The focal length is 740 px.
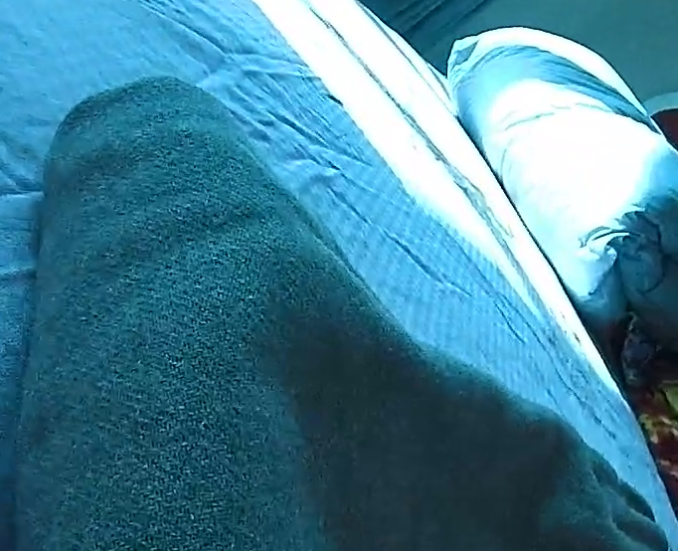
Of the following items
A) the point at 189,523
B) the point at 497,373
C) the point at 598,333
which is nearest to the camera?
the point at 189,523

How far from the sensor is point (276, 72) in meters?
0.47

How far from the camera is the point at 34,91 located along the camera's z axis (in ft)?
0.76

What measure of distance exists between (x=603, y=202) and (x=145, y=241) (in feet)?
2.73

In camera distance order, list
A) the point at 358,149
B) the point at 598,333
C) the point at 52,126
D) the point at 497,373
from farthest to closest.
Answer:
1. the point at 598,333
2. the point at 358,149
3. the point at 497,373
4. the point at 52,126

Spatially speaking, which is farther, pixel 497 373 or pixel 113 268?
pixel 497 373

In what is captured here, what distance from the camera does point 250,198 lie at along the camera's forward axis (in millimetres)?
167

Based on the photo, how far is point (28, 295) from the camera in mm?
167

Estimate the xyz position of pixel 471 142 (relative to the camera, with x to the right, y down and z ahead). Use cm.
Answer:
(19.7, -20.2, 108.9)

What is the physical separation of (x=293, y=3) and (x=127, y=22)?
405mm

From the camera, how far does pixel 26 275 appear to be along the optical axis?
171mm

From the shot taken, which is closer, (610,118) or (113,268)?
(113,268)

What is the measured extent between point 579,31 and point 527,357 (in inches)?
63.74

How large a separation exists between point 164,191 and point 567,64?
109.2 cm

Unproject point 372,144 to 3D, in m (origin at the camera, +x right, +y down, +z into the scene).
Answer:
(0.026, -0.097, 0.547)

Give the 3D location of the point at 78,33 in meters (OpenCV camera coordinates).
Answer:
(-0.103, -0.105, 0.285)

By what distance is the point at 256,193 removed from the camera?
0.557 ft

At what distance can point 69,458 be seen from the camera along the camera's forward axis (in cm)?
11.2

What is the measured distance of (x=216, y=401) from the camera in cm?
11.9

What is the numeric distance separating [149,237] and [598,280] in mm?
813

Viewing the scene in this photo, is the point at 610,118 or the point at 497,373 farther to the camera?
the point at 610,118

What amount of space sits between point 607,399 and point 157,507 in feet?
2.35

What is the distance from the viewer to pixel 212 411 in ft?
0.39
